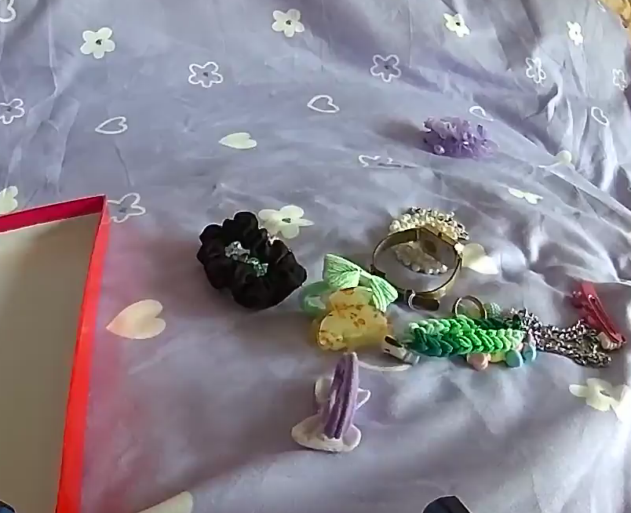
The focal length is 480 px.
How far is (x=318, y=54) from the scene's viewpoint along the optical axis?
628 millimetres

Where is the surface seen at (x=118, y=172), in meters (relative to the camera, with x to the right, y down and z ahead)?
(-0.184, -0.087, 0.437)

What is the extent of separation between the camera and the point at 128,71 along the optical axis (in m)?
0.546

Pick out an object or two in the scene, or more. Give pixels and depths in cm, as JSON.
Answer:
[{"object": "lilac flowered quilt", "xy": [135, 61], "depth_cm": 55.0}]

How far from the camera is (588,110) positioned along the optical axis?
69.5 cm

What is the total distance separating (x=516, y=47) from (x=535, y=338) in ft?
1.861

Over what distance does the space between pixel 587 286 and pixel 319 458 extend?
253mm

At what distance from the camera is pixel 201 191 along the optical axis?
1.350ft

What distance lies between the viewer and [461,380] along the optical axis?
24.9 centimetres

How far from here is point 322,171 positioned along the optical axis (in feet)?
1.459

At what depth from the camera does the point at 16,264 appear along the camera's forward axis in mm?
328

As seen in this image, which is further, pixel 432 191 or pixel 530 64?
pixel 530 64

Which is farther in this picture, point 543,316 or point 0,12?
point 0,12

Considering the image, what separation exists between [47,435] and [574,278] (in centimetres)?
37.8

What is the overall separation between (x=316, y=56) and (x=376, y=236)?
1.211ft

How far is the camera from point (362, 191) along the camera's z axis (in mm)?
422

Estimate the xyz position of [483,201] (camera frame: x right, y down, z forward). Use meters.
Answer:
(0.154, -0.055, 0.428)
